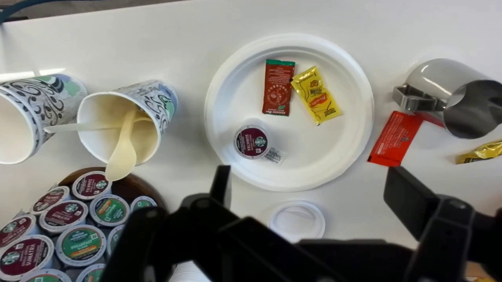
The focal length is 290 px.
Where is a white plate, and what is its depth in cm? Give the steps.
Position in the image: (323, 148)
Edges: (204, 112), (373, 112)
Size in pixels = 373 − 204 = 169 px
True size ≈ 22.2 cm
Depth = focal length × true size / size in pixels = 290 × 22.2 / 169 = 38.1 cm
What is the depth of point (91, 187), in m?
0.404
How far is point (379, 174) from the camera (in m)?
0.434
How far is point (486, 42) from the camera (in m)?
0.344
